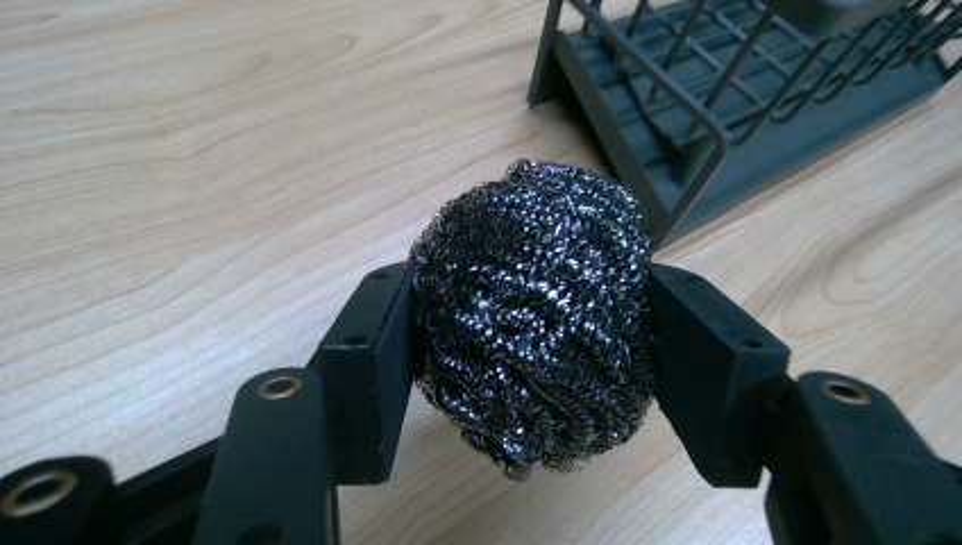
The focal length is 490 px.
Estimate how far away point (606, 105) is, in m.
0.193
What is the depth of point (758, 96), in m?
0.190
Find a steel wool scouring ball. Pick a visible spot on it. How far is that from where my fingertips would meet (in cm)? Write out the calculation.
Where the fingertips would meet: at (525, 301), depth ≈ 11.2 cm
Steel wool scouring ball: at (536, 369), depth ≈ 8.3 cm
Ahead = object depth - fingertip depth = 8.3 - 11.2 = -2.9 cm
Right of the fingertips ≈ -0.1 cm
Down from the fingertips ≈ 1.0 cm
Straight-line distance = √(ahead² + right² + down²) = √((-2.9)² + (-0.1)² + 1.0²) = 3.1 cm
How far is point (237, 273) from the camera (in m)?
0.171
